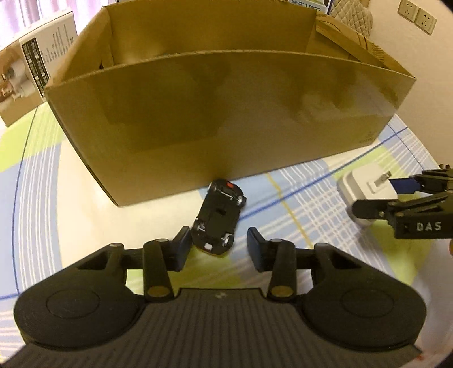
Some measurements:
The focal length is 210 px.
To move the white plug adapter onto the spot of the black toy car by the shortest path, which way does it go in the image, left or right?

Left.

To centre the white plug adapter by trimming the frame, which side should I trim, right or left?

Left.

